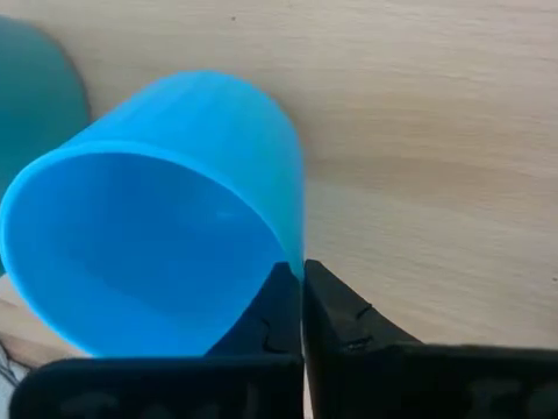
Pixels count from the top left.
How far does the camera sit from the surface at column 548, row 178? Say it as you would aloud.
Fifteen centimetres
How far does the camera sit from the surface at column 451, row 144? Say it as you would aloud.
Sixteen centimetres
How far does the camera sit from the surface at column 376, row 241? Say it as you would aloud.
Eighteen centimetres
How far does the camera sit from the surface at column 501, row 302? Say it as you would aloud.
Seventeen centimetres
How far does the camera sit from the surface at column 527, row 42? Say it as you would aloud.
Fourteen centimetres
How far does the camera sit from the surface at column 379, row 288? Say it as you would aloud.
Nineteen centimetres
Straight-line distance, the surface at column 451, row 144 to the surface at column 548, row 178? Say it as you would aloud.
Four centimetres
